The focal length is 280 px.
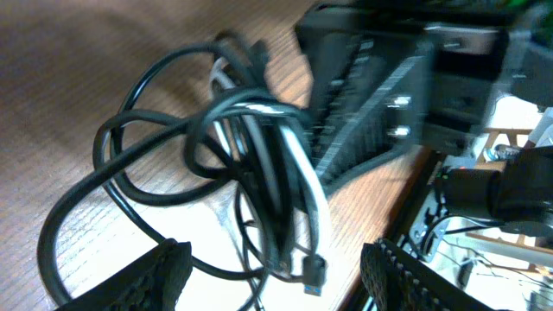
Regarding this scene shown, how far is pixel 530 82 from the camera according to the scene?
0.491 ft

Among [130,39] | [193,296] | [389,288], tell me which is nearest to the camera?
[389,288]

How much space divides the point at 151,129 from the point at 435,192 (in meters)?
0.35

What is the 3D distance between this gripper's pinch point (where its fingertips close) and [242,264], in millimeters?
167

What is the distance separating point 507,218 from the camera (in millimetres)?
302

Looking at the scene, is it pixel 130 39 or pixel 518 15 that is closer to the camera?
pixel 518 15

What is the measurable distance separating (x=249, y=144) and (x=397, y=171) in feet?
1.06

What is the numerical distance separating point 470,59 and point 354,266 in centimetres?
27.0

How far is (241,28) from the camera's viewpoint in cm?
25.1

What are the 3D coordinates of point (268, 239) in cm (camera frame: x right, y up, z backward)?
(-0.4, -3.3, -11.2)

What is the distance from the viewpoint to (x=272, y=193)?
0.11 meters

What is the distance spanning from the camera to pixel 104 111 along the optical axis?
191mm

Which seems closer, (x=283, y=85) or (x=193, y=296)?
(x=193, y=296)

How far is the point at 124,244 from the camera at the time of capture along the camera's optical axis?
0.20 meters

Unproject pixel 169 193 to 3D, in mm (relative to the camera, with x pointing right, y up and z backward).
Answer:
(-83, -28, -214)

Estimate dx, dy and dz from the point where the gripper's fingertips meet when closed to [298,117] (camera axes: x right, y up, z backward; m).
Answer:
(0.009, 0.048, -0.012)

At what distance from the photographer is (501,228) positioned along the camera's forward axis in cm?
31.8

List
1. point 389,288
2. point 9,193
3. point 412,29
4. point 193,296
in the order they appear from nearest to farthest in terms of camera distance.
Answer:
point 389,288 → point 412,29 → point 9,193 → point 193,296

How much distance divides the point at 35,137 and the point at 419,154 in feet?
1.39

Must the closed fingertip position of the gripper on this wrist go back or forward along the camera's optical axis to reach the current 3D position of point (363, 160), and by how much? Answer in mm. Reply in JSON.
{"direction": "forward", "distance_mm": 39}

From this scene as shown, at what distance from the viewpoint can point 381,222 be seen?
35.4cm

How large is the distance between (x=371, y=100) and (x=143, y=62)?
6.77 inches

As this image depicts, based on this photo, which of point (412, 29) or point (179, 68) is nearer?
point (412, 29)

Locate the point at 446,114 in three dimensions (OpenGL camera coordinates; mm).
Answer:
(79, 20, -132)

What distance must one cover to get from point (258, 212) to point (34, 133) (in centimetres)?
15.9

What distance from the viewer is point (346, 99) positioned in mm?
114

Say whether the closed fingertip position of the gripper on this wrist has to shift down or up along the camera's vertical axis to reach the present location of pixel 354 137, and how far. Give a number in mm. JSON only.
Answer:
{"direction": "up", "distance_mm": 42}
